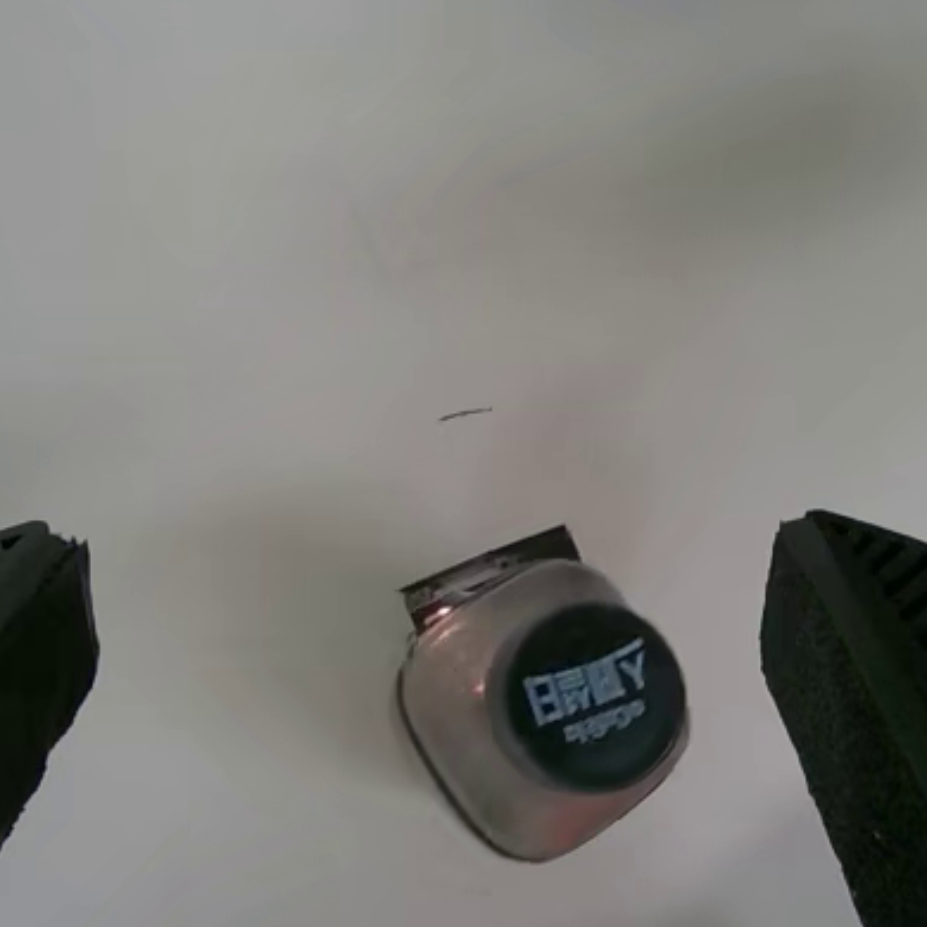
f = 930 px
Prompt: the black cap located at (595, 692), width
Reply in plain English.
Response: The black cap located at (595, 692) has a width of 3.6 centimetres.

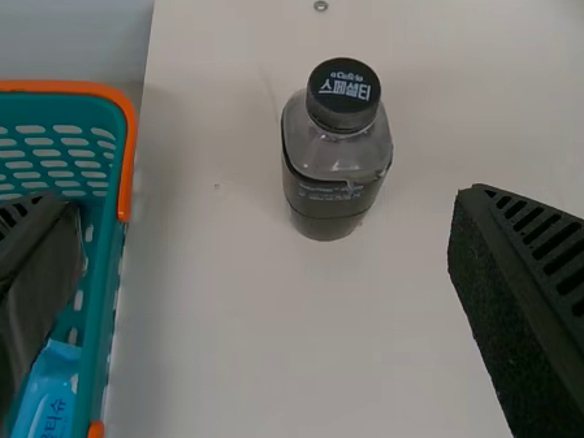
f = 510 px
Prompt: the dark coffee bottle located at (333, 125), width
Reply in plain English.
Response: The dark coffee bottle located at (333, 125) has a width of 6.4 centimetres.

